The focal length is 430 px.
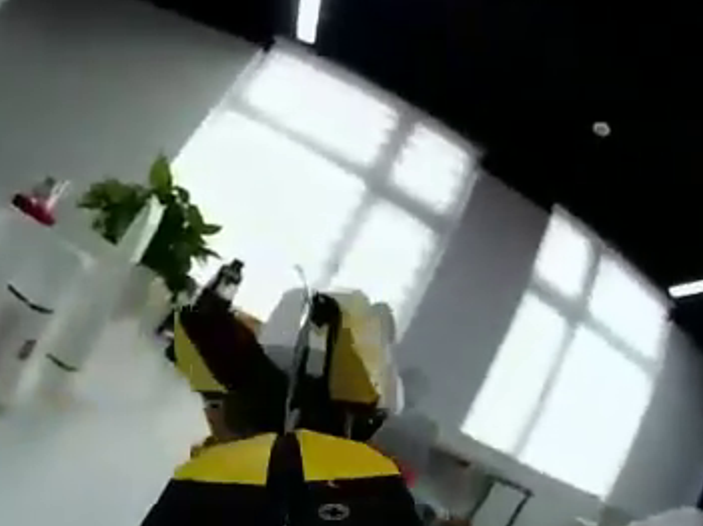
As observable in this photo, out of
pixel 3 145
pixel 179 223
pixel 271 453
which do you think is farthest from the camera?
pixel 3 145

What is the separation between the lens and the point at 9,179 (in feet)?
6.623

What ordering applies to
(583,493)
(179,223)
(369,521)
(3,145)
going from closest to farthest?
(369,521) < (179,223) < (3,145) < (583,493)

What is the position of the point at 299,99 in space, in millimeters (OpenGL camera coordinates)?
(-311, 1052, -2567)

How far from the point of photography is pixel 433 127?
275.6 centimetres

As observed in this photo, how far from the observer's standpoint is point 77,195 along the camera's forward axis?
6.910ft

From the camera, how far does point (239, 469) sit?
87mm

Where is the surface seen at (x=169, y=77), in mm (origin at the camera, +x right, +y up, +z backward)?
(-1152, 1218, -2381)

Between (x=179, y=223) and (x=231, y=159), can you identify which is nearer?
(x=179, y=223)

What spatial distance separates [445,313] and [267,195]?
126.1cm

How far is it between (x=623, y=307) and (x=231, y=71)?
3.287 metres

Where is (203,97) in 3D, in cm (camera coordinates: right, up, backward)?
(-90.6, 104.8, -240.0)

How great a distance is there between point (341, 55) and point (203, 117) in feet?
3.461

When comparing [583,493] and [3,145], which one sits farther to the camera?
[583,493]

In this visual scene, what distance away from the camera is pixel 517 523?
220.8 cm

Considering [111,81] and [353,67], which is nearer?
[111,81]

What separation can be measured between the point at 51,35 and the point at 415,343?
338.1 cm

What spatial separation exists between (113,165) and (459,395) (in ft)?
8.177

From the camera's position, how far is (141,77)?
2.341 metres

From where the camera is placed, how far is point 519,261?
8.696 ft

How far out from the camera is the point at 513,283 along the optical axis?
261.1 centimetres

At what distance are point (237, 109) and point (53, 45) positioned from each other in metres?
1.593

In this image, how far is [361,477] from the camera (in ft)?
0.288
